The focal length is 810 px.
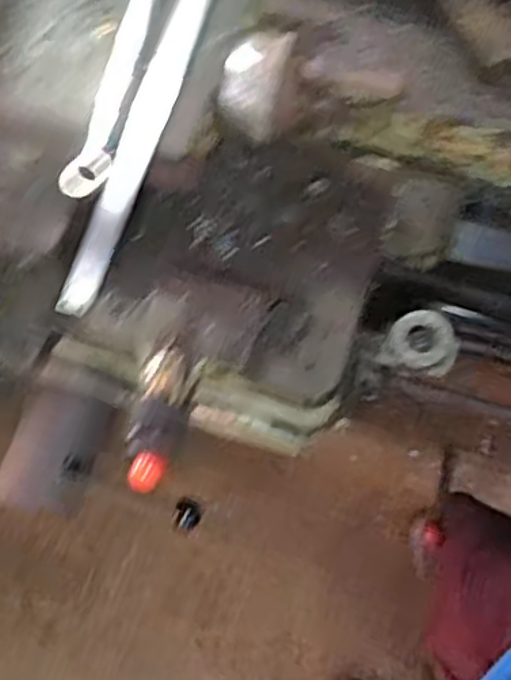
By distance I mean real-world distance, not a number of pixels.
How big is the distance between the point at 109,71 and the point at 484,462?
3.417 feet

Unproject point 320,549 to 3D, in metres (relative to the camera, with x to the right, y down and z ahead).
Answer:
(0.110, 0.343, 1.425)

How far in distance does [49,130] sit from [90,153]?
6.0 cm

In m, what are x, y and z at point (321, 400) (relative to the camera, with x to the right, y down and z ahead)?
(0.047, 0.040, 0.583)

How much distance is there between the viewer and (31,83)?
0.487 meters

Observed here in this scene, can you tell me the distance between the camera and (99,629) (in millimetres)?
1429

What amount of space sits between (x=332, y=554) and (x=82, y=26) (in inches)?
43.77

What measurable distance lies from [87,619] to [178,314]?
1.027 meters

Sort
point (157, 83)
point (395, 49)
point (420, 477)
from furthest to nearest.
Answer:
1. point (420, 477)
2. point (395, 49)
3. point (157, 83)

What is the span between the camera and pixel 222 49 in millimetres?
488

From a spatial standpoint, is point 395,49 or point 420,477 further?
point 420,477

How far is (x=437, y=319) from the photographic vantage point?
64.0 cm

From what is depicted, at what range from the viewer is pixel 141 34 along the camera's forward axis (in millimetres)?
478

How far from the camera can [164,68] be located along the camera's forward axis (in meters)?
0.471

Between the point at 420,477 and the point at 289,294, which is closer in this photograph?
the point at 289,294

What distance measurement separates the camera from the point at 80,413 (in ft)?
2.412

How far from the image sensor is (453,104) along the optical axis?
54.4 centimetres

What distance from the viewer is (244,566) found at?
142.9 cm

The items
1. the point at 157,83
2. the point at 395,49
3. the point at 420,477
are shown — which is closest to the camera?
the point at 157,83

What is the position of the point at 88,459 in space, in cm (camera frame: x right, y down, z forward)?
(-14.9, 10.3, 75.3)

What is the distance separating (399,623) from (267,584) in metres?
0.223

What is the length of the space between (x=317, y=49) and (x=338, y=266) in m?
0.159

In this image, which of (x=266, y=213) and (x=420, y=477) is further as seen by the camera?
(x=420, y=477)
